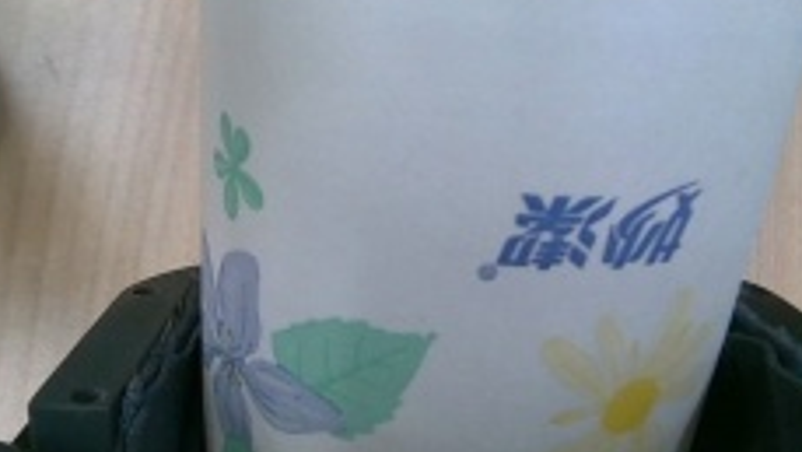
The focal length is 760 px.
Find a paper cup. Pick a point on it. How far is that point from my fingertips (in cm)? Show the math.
Where the fingertips would meet: at (428, 325), depth ≈ 11.2 cm
Paper cup: at (506, 61), depth ≈ 5.3 cm
Ahead = object depth - fingertip depth = 5.3 - 11.2 = -5.9 cm
Right of the fingertips ≈ 0.0 cm
Down from the fingertips ≈ -1.9 cm
Distance = √(ahead² + right² + down²) = √((-5.9)² + 0.0² + (-1.9)²) = 6.2 cm
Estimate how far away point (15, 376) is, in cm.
16.0
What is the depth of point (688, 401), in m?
0.076
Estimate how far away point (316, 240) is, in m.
0.063
